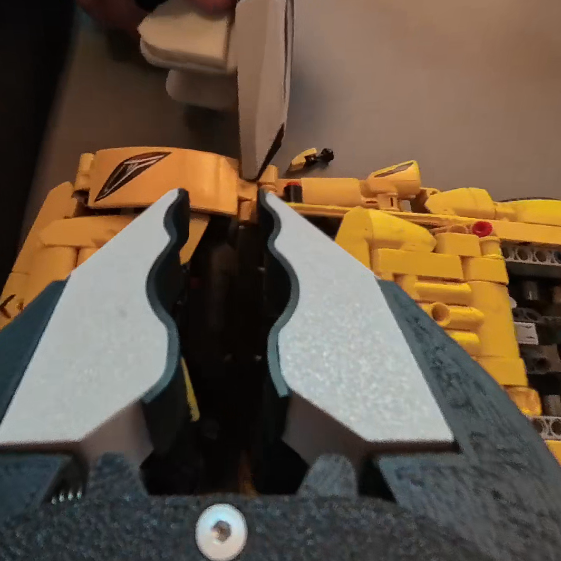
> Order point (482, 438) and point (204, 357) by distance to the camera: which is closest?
Point (482, 438)
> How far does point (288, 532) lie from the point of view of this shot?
About 0.053 metres
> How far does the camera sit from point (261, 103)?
About 0.150 metres
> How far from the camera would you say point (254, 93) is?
About 0.148 metres
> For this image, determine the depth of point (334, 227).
About 0.167 metres
